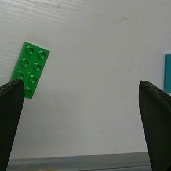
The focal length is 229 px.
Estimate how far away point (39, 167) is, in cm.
30.6
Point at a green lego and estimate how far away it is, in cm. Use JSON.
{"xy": [30, 69], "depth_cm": 27.6}
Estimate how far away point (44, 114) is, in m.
0.299
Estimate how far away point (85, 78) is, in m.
0.319
